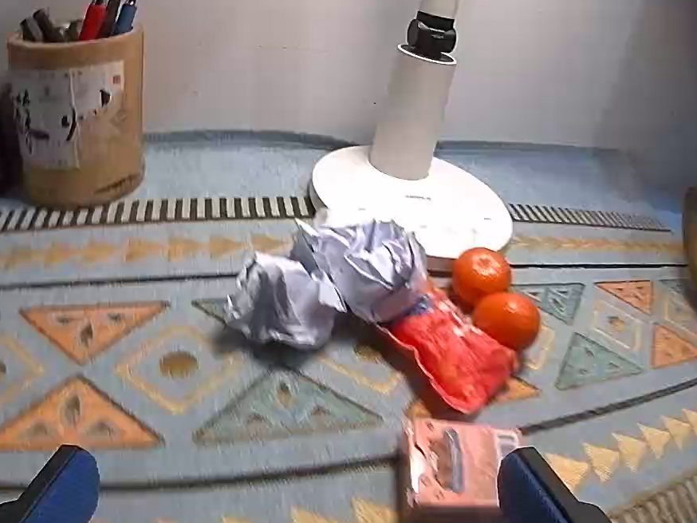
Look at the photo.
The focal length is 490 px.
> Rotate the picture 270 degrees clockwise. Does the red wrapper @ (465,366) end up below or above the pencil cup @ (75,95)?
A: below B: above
B
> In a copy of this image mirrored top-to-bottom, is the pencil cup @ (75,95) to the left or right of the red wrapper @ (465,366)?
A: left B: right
A
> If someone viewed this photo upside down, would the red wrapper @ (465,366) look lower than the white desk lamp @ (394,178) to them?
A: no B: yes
A
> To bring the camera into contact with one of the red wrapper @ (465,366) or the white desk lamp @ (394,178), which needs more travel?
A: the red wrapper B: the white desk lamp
B
